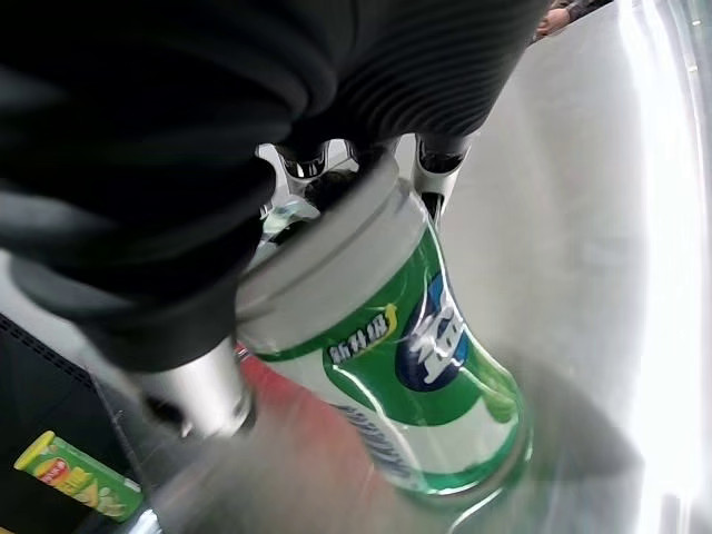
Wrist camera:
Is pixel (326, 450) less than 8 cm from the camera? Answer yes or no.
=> No
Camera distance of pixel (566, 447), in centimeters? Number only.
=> 10.3
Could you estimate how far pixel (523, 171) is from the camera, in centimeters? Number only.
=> 21.6
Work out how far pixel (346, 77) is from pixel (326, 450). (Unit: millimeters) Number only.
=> 136
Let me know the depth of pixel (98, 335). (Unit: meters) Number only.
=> 0.056
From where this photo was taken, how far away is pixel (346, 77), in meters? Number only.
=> 0.058
